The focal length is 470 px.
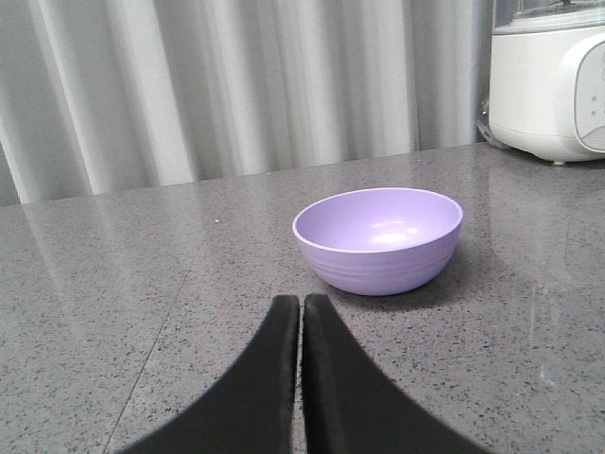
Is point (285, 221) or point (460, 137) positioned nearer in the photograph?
point (285, 221)

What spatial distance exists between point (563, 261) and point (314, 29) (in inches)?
19.30

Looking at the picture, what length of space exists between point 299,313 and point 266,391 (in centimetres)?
3.6

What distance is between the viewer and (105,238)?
593 millimetres

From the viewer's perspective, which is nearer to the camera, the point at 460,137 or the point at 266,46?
the point at 266,46

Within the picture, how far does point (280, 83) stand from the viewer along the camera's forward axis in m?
0.768

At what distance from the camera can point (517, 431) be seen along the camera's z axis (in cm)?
24.4

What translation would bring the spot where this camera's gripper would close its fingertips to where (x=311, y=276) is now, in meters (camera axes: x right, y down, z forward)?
(0.008, 0.025, 0.296)

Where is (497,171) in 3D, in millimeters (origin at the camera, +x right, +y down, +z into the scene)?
(254, -56, 623)

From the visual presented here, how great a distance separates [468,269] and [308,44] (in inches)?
18.21

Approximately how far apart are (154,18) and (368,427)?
0.758 m

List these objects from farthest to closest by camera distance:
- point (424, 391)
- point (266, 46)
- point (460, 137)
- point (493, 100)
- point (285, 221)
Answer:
point (460, 137)
point (266, 46)
point (493, 100)
point (285, 221)
point (424, 391)

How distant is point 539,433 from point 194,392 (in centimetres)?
19.7

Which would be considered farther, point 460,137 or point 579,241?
point 460,137

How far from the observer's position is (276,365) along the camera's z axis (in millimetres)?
82

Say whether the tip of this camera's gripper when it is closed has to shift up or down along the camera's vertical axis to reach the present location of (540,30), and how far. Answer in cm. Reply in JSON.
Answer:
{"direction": "up", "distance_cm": 24.9}

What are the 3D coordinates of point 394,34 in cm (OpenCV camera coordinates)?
(13.8, -27.2, 71.9)

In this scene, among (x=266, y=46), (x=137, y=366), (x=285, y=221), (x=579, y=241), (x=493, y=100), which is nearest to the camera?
(x=137, y=366)

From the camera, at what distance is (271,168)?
2.650 feet

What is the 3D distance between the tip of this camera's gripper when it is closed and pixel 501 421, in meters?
0.185

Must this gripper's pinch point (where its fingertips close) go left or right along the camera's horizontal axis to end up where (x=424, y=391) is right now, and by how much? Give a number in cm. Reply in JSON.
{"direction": "right", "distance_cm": 7.0}

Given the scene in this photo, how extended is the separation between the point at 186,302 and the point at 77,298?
11.8 cm

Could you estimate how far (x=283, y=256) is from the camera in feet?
1.528

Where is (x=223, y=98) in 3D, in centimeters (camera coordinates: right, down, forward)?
(-12.8, -18.7, 76.6)

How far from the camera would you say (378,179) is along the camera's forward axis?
0.680 meters

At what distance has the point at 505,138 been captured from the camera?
671 millimetres

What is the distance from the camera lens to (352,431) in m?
0.064
